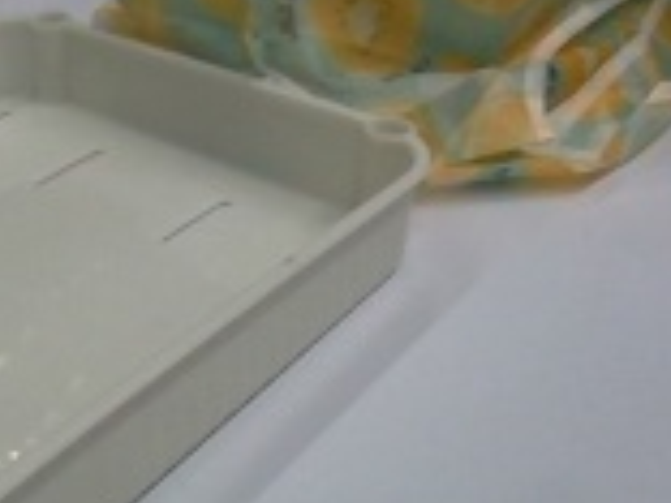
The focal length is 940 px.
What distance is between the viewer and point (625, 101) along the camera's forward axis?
1.305ft

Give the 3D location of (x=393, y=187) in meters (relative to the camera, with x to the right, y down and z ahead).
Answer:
(0.016, -0.019, 0.279)

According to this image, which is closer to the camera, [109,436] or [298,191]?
[109,436]

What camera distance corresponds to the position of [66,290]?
287mm

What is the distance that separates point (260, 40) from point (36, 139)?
0.10m

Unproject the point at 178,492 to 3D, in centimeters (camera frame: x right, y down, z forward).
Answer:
(-3.9, 5.9, 22.6)

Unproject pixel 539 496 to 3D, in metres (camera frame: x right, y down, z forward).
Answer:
(0.048, 0.059, 0.234)

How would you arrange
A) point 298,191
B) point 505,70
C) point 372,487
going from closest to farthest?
point 372,487 → point 298,191 → point 505,70

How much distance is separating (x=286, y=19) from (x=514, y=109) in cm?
9.2

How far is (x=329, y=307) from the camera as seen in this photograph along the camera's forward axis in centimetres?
27.1

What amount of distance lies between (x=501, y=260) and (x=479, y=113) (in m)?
0.07

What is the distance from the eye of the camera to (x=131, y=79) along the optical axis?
36.3cm

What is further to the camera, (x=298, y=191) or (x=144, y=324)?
(x=298, y=191)

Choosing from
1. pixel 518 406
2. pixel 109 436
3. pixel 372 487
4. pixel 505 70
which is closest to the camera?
pixel 109 436

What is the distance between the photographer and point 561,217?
1.117 feet

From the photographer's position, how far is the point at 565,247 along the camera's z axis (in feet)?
1.07

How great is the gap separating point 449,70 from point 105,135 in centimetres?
13.7

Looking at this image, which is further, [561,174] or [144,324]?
[561,174]

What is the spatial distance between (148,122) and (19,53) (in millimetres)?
70

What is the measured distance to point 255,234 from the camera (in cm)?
31.7

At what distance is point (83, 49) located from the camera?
1.222 ft

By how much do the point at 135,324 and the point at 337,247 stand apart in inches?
2.61

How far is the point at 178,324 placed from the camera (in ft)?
0.91
